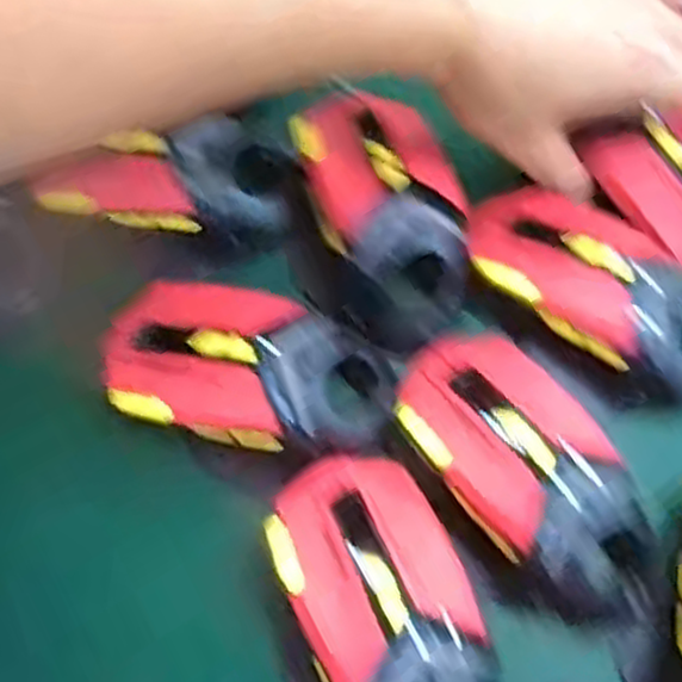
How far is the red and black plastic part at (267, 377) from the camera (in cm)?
34.9
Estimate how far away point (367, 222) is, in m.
0.365
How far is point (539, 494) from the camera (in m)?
0.323
